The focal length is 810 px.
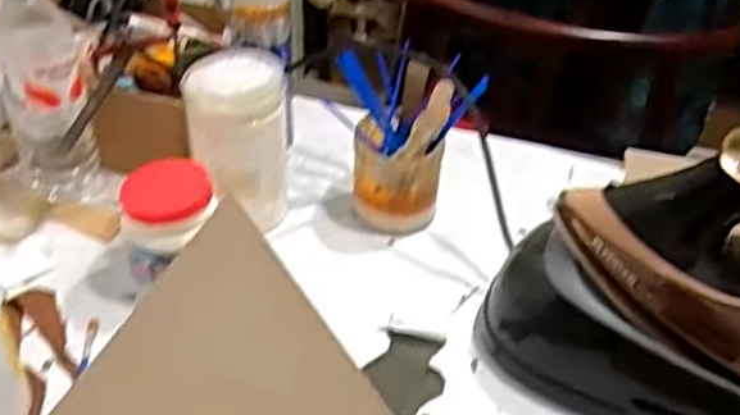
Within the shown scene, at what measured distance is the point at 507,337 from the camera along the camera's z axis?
2.085 ft

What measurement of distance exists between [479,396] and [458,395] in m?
0.016

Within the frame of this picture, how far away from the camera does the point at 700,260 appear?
0.560 meters

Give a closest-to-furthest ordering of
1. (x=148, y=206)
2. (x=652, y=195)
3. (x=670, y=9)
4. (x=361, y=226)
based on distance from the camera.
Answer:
(x=652, y=195) < (x=148, y=206) < (x=361, y=226) < (x=670, y=9)

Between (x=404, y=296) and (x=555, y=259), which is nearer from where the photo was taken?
(x=555, y=259)

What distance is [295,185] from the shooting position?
79.7cm

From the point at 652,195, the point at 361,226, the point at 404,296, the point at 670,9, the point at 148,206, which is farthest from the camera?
the point at 670,9

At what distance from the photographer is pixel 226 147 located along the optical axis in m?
0.682

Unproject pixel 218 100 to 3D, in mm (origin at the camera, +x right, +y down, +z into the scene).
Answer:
(-123, -87, 665)

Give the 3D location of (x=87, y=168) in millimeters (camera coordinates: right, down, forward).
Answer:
(-267, -37, 779)

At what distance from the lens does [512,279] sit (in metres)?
0.641

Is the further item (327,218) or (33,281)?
(327,218)

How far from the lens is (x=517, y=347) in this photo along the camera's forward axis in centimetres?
64.3

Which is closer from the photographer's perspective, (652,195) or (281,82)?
(652,195)

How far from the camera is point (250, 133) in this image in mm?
683

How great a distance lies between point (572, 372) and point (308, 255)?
247 millimetres

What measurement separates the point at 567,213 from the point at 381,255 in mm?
203

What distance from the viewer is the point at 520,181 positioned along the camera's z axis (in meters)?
0.836

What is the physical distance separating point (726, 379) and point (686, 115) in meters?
0.816

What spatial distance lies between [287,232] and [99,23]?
32.0 cm

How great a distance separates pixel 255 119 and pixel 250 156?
0.034m

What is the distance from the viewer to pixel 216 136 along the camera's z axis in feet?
2.230

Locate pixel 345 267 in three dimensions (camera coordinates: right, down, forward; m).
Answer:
(-0.021, 0.053, 0.722)
